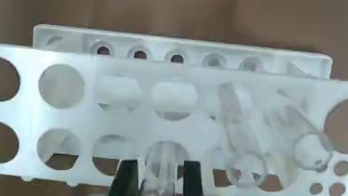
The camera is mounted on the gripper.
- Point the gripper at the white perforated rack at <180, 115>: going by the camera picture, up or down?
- Move the hand up.
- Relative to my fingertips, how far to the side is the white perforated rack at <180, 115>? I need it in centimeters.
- 0.8 cm right.
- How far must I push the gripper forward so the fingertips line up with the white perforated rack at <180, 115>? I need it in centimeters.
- Approximately 2.6 cm.
